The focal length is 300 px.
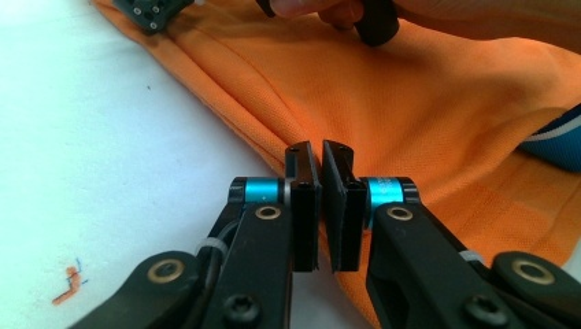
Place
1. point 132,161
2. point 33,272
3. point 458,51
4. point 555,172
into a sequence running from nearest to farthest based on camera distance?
point 33,272 < point 132,161 < point 555,172 < point 458,51

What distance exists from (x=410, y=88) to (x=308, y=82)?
5.9 cm

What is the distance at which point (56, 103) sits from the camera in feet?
0.45

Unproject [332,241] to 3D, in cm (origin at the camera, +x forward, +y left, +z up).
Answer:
(8.9, -1.2, -2.3)

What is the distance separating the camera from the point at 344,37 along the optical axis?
7.23 inches

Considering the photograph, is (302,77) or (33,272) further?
(302,77)

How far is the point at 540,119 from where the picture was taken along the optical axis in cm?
13.8

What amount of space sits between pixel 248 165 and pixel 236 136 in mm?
22

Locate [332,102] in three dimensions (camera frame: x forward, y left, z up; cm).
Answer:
(14.4, -2.0, 3.0)

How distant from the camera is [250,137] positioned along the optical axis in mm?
119

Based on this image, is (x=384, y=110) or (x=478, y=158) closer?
(x=478, y=158)

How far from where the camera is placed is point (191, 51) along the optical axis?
0.16 metres

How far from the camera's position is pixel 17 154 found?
11.8 cm

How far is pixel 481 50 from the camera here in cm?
18.9

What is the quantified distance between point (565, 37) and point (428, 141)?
0.07 m

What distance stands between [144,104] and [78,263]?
76 mm

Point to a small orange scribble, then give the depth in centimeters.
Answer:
(70, 284), 9.5 centimeters

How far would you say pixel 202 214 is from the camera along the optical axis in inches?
4.54
